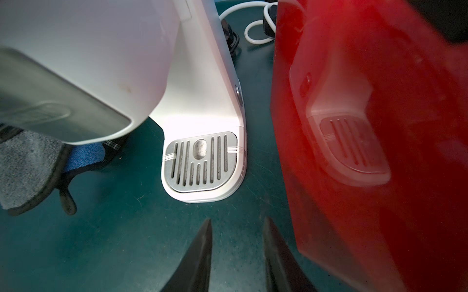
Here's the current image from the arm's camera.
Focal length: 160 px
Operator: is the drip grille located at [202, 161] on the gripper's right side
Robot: Nope.
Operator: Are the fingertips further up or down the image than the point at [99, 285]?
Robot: In the image, the fingertips appear further up.
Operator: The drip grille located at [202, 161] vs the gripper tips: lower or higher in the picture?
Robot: The drip grille located at [202, 161] is higher in the picture.
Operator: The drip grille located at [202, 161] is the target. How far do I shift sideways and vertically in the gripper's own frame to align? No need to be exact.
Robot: It's 4 cm to the left and 3 cm down.
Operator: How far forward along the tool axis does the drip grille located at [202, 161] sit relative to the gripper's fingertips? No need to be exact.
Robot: 12 cm more.
